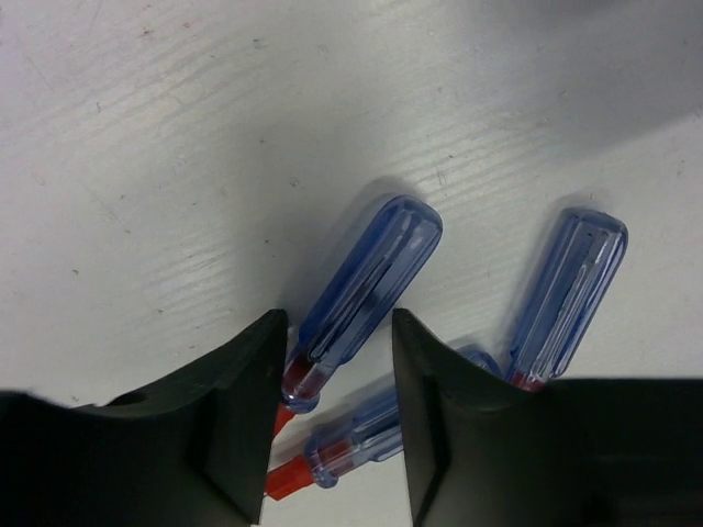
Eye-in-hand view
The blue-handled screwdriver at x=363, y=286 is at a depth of 134 millimetres.
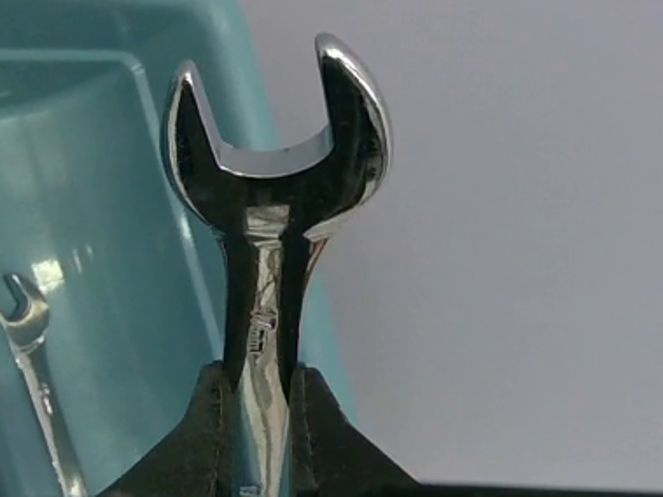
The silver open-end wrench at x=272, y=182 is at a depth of 110 millimetres.
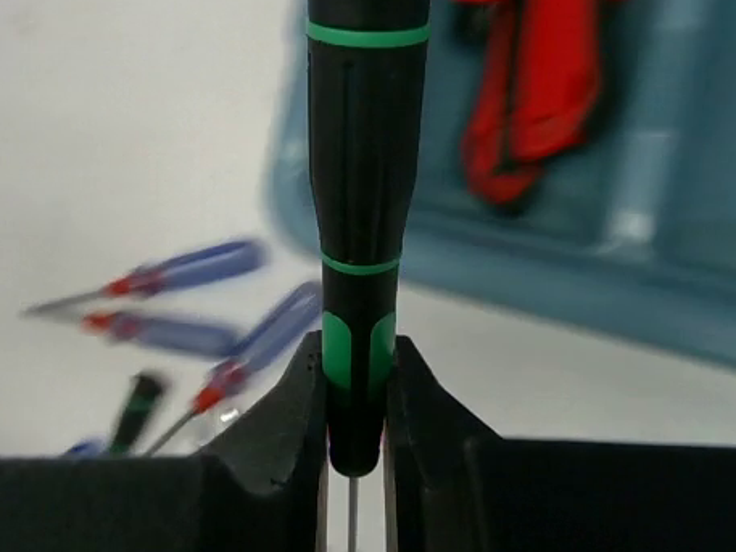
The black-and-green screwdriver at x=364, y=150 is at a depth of 85 millimetres.
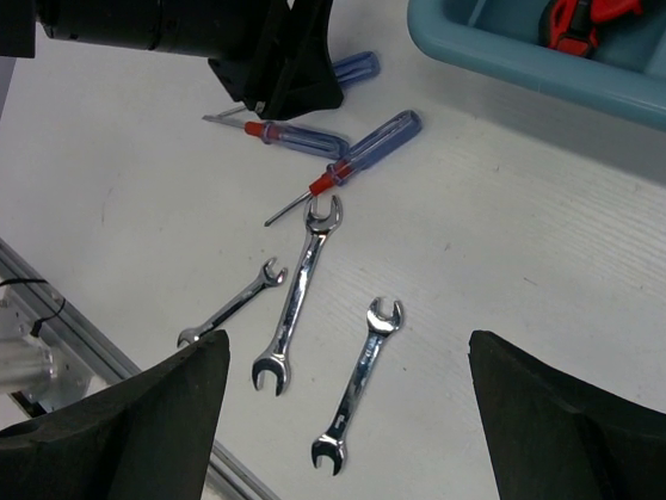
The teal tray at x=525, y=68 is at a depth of 234 millimetres.
